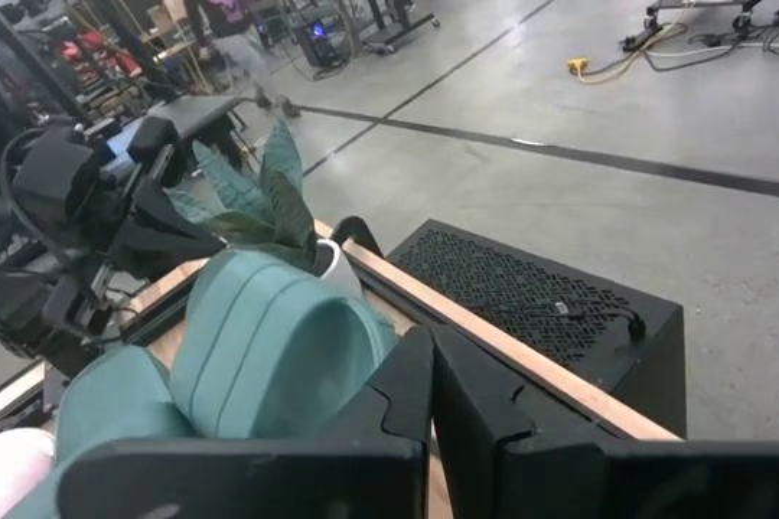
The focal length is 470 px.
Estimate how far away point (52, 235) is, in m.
0.347
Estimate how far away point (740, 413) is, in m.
1.092
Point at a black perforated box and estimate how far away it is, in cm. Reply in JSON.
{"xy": [528, 294], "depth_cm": 84.0}
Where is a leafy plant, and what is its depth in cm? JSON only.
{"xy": [261, 188], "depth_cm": 50.3}
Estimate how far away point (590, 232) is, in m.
1.717
